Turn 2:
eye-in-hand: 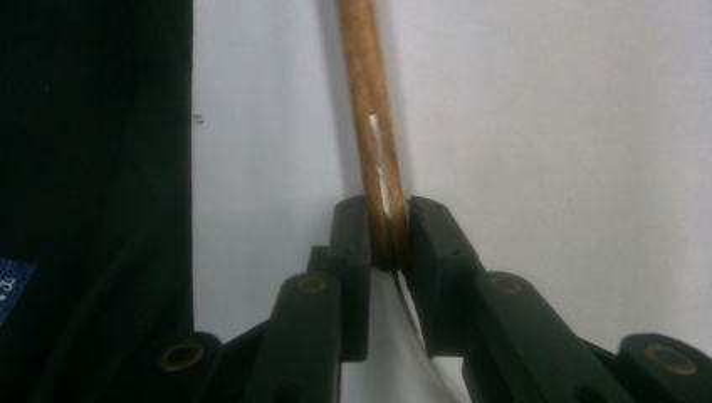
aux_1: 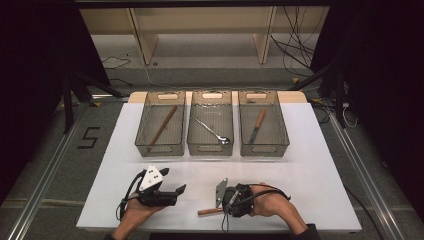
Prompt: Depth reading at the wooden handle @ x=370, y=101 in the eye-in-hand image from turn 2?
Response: 0.093 meters

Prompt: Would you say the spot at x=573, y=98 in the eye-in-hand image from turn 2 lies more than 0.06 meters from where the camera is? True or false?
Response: true

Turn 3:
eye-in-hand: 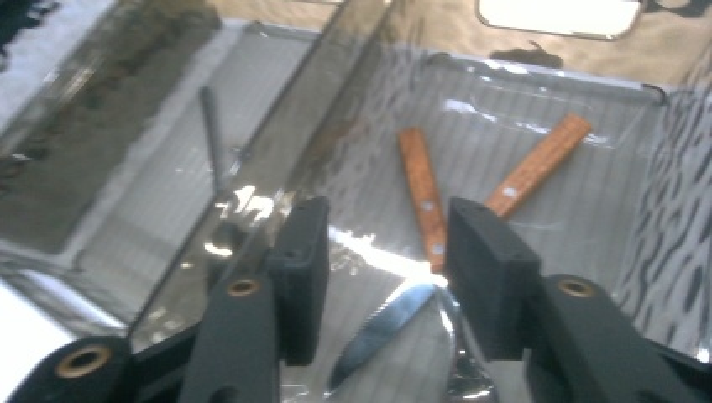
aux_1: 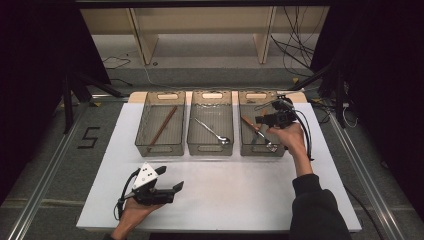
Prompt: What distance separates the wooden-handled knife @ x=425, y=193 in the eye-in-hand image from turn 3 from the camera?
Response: 0.205 meters

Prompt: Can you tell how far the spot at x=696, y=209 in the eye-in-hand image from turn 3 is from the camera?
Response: 0.134 meters

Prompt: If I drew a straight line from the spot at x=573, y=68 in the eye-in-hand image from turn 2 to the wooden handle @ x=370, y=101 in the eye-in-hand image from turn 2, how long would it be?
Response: 0.072 meters

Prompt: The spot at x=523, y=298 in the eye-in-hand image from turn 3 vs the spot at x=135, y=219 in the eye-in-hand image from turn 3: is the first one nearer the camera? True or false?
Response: true

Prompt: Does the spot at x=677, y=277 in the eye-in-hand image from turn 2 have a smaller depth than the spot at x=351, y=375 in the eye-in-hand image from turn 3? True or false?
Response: true

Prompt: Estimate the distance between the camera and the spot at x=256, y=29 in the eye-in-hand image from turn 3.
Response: 0.335 meters

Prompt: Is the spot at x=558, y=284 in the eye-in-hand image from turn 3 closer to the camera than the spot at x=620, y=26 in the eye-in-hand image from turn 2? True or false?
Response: true

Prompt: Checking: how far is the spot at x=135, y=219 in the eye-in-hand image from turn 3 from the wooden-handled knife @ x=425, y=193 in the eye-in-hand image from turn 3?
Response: 0.215 meters

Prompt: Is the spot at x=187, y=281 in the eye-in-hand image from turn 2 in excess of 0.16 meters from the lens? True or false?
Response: false

